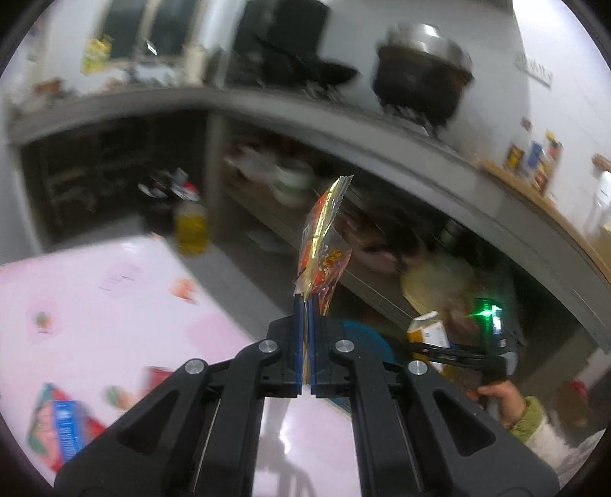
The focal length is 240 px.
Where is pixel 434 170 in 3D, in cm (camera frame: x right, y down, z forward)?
(22.5, -12.9, 35.8)

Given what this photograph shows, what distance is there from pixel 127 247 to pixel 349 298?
88.7 cm

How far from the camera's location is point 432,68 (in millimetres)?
392

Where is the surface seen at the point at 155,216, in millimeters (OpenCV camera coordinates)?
(-776, -138, 1018)

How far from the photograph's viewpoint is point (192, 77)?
1.069 metres

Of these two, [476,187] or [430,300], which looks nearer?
[476,187]

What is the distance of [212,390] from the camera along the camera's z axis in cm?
6.4

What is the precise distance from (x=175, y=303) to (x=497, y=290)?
714mm

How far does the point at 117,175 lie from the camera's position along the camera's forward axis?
3.229 feet

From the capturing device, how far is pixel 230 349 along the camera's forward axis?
29.4 centimetres

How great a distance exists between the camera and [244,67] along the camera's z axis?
1.028 metres

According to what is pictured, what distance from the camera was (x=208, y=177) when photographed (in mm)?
1006

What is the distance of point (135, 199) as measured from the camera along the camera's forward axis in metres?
1.167

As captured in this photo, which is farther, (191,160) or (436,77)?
(191,160)

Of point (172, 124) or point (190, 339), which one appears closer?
point (190, 339)

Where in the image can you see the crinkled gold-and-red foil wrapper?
(323, 249)

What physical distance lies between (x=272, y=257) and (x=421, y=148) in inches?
37.96

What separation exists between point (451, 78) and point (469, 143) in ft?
0.798
